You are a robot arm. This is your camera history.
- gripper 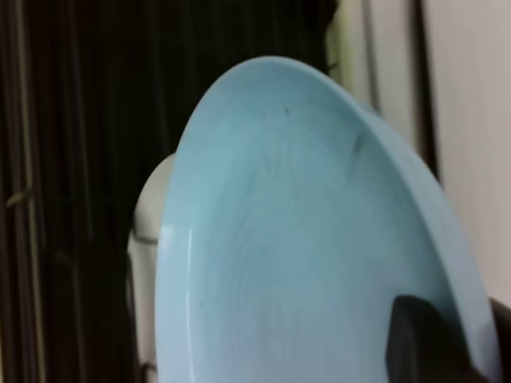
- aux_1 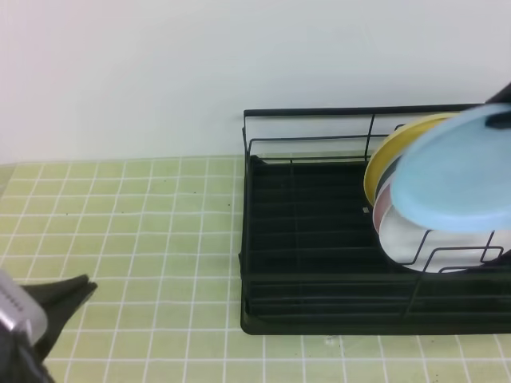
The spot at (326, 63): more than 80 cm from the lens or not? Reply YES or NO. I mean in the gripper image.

NO

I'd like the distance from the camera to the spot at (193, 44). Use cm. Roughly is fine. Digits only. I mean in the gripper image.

40

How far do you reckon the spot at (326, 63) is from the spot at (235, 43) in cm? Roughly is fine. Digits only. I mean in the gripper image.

10

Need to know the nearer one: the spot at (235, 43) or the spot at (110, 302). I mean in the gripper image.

spot at (110, 302)

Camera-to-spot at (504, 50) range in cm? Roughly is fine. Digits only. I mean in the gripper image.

35

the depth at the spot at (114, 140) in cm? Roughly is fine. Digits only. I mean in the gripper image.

36

